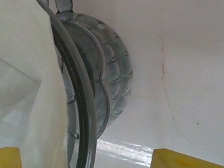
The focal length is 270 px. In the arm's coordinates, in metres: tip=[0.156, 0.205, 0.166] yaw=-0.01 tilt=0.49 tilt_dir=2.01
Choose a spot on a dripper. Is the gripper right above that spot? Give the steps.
Dripper: at (94, 67)
Where the gripper would land: (109, 122)
Gap right in the picture ≈ -0.009 m
Gap up in the picture ≈ 0.031 m
Picture right, in the arm's axes = (cos(yaw), sin(yaw)) = (cos(-0.01), sin(-0.01)) = (1.000, -0.010)
Picture up, in the arm's axes = (-sin(yaw), cos(yaw)) = (0.010, 1.000)
Move = gap right · picture right + gap up · picture up = -0.009 · (1.000, -0.010) + 0.031 · (0.010, 1.000) = (-0.009, 0.031) m
New position = tip + move = (0.156, 0.205) + (-0.009, 0.031) = (0.147, 0.236) m
Distance to move = √((-0.009)² + 0.031²) = 0.032 m
Lined up (within 0.02 m)? 0.032 ≥ 0.02, so no
